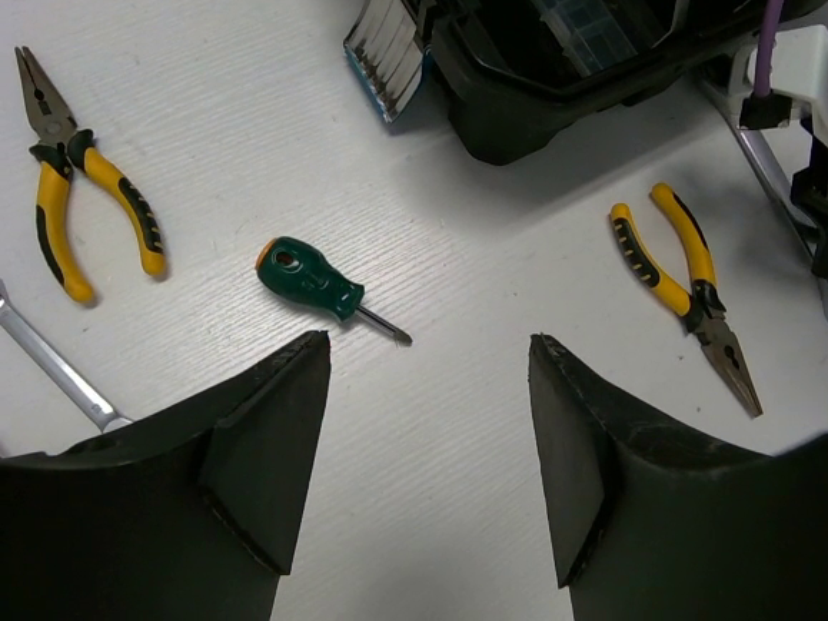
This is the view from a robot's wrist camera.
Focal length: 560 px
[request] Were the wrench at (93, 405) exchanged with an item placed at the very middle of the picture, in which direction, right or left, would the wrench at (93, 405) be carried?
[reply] right
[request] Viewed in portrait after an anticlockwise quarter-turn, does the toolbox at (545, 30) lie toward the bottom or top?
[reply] top
